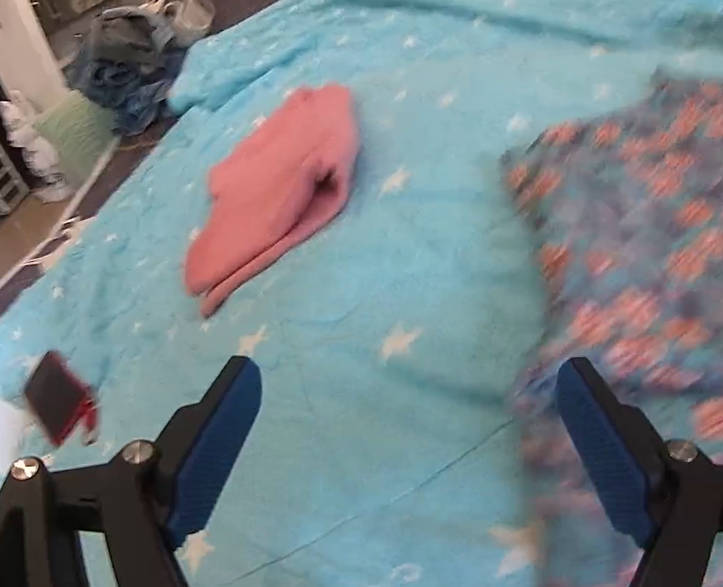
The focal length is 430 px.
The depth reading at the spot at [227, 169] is 18.8 inches.
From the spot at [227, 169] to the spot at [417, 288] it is 13.9 inches.
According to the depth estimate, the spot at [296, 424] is 7.4 inches from the camera.
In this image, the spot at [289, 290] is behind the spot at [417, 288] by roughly 2.0 inches.
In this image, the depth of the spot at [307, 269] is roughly 10.5 inches.
